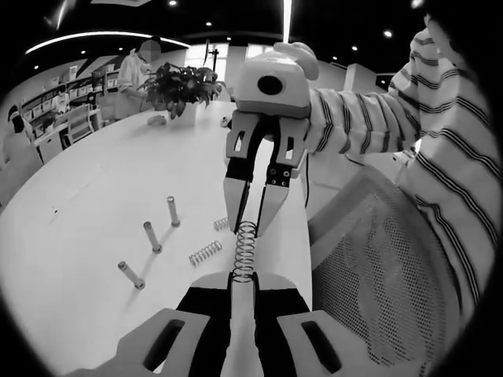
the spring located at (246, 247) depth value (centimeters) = 13.8
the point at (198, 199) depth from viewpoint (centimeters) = 33.2
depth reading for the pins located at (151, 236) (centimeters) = 19.8
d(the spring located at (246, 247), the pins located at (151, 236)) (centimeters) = 14.4
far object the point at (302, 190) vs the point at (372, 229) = point at (302, 190)
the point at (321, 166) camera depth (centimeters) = 250.2
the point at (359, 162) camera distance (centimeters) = 297.8
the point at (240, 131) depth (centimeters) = 16.4
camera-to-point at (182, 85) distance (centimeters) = 55.2
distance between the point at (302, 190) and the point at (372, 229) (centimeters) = 22.6
